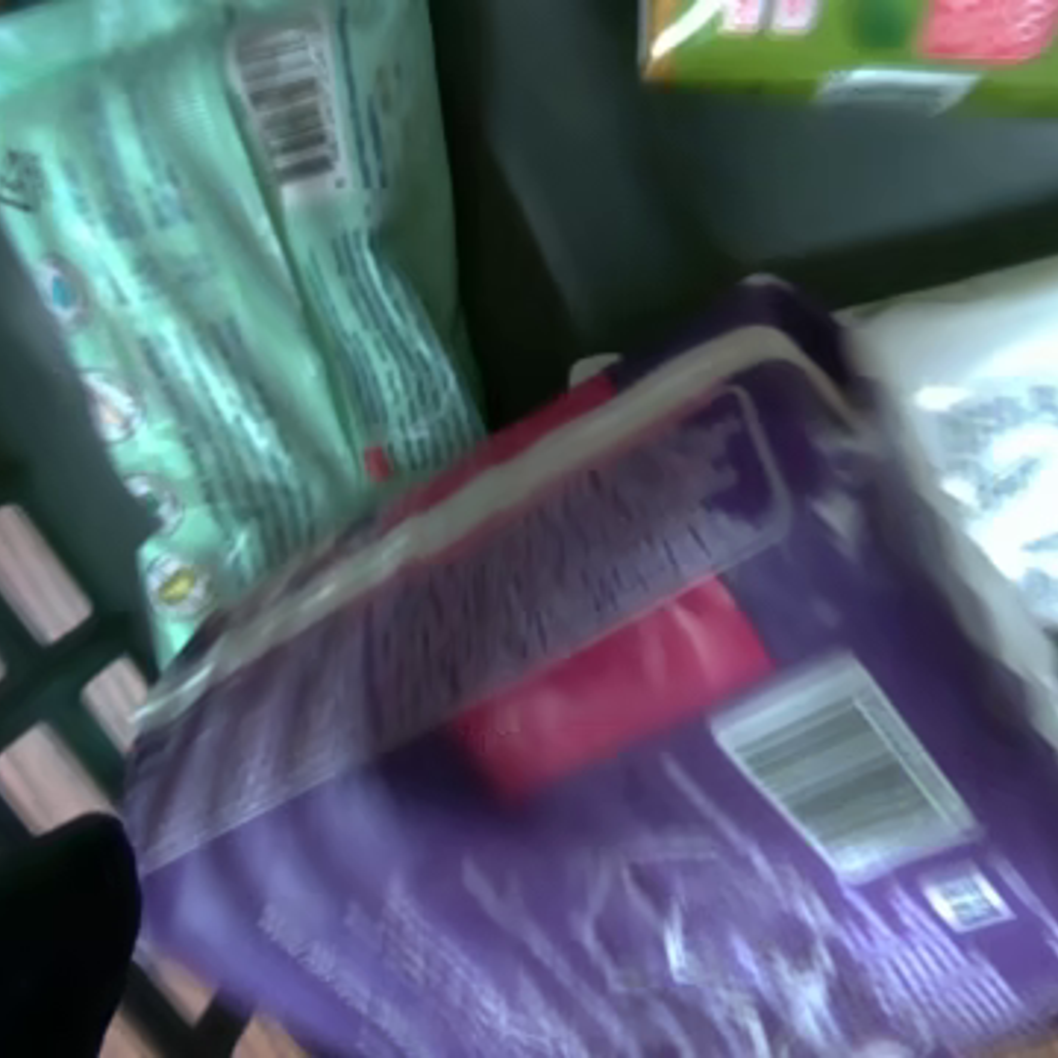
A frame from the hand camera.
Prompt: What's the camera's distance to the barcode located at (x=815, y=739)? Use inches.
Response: ~4.2 in

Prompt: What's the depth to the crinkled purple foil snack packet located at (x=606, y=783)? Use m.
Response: ~0.110 m

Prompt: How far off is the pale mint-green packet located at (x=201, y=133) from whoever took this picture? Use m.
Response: ~0.150 m

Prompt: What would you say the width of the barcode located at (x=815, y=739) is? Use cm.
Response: ~1.7 cm

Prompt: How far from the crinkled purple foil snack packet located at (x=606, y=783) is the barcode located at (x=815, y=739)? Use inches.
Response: ~1.0 in

